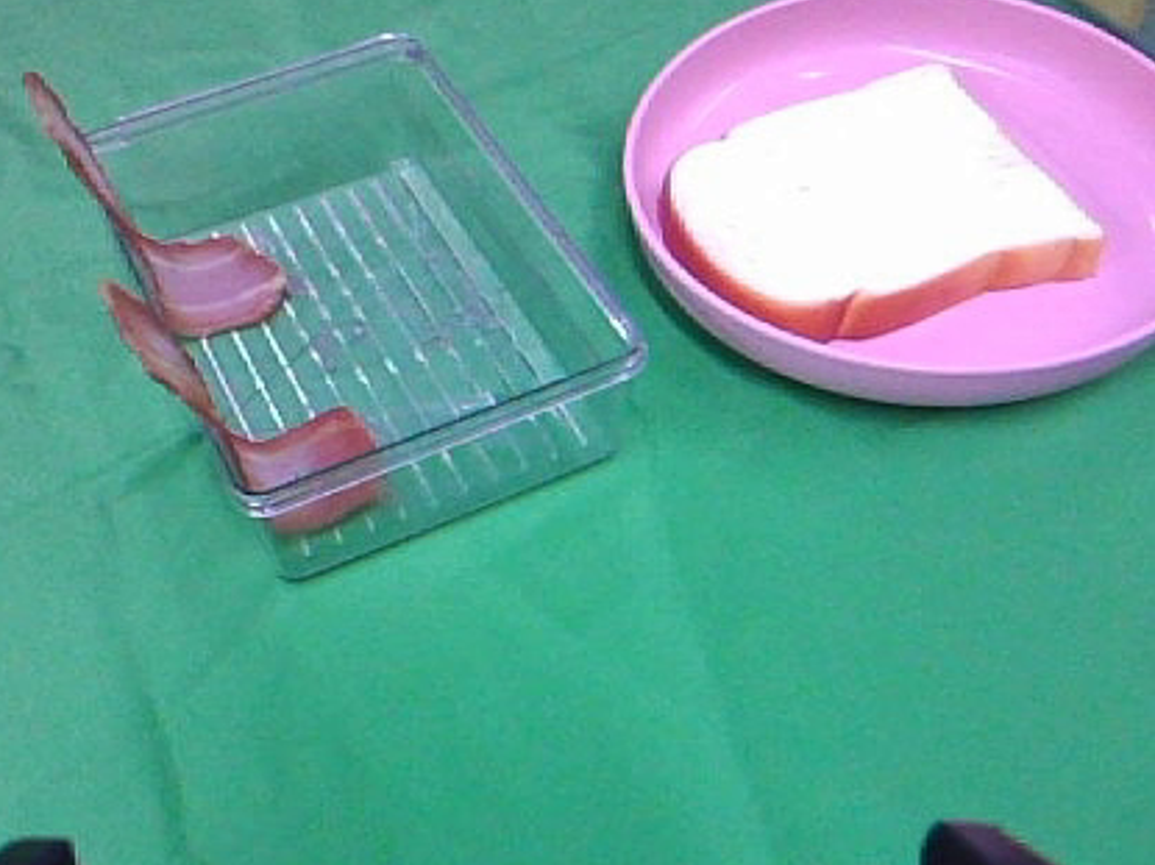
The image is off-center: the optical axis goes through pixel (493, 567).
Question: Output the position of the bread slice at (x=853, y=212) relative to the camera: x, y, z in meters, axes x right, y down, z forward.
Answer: (0.125, -0.123, 0.477)

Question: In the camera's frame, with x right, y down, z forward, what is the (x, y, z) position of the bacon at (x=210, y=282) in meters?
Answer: (-0.103, -0.104, 0.500)

